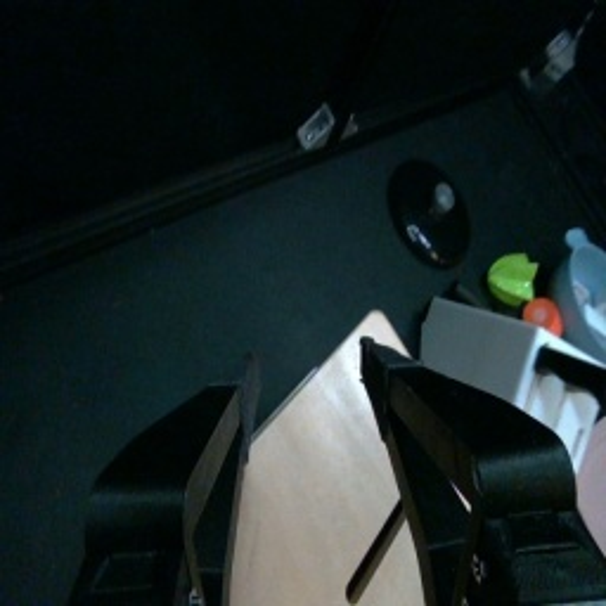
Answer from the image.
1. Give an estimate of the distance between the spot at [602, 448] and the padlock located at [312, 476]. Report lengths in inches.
Can't see any padlock.
